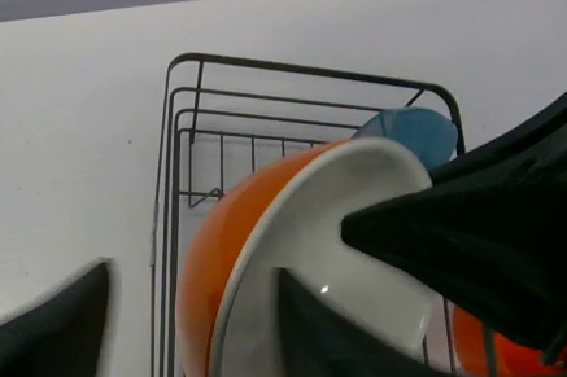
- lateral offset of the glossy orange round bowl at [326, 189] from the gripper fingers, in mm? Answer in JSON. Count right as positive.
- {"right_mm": 47}
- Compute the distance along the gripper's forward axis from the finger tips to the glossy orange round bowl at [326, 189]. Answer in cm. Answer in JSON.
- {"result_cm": 4.8}
